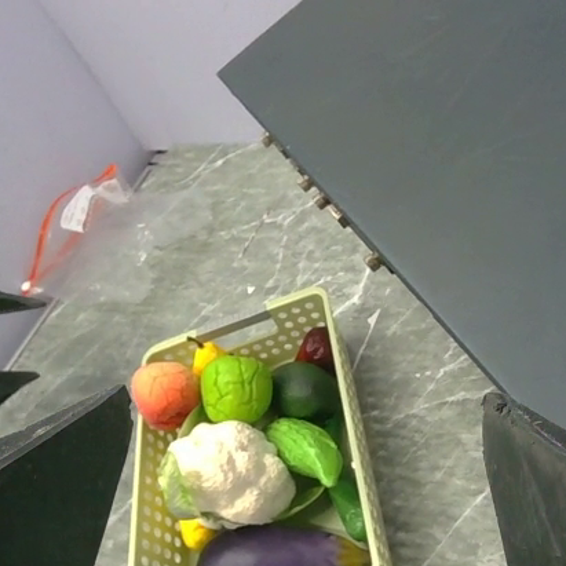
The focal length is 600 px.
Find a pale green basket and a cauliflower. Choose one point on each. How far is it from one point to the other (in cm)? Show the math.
Pale green basket: at (153, 547), depth ≈ 52.0 cm
Cauliflower: at (226, 482), depth ≈ 46.7 cm
Offset in the image plane ≈ 10.2 cm
Depth offset = 52.0 − 46.7 = 5.3 cm
Distance = √(offset in the image plane² + depth offset²) = √(10.2² + 5.3²) = 11.5 cm
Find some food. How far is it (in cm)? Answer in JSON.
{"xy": [267, 563], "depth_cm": 46.6}
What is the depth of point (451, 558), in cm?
48.4
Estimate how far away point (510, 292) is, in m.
0.25
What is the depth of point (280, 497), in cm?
50.7
